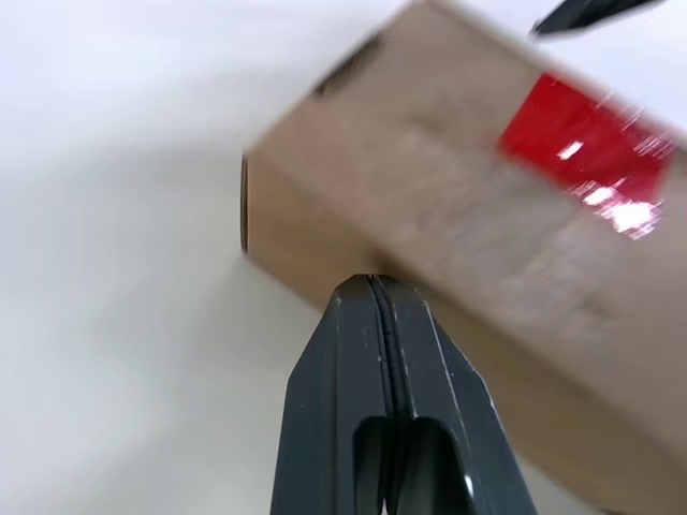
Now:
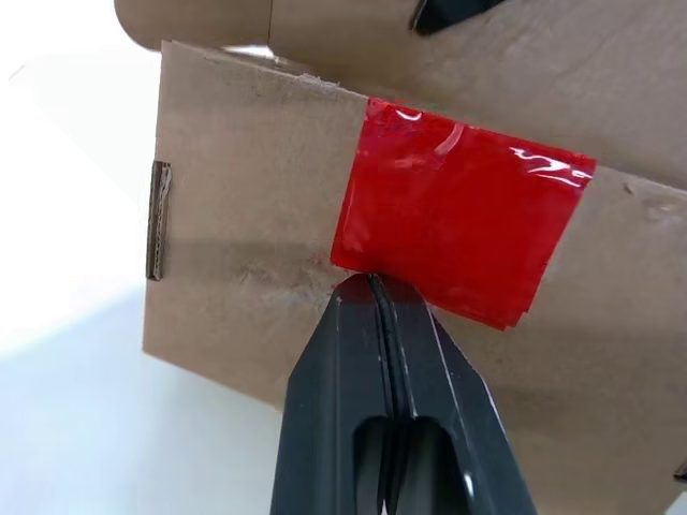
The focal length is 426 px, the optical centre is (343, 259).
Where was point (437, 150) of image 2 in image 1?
moved
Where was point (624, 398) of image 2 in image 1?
out of view
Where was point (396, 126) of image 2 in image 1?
moved
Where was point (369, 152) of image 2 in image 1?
moved
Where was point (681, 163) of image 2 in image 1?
out of view
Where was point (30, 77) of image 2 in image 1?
out of view
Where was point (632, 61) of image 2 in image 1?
out of view
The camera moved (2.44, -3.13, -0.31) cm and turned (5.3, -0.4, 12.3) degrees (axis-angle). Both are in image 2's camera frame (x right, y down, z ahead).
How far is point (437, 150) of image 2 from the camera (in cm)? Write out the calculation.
Same point in image 1: it moved, so can't triangulate
Depth ~ 8.3 cm
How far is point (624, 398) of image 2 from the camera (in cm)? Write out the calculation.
Same point in image 1: out of view, so can't triangulate
Depth ~ 9.3 cm
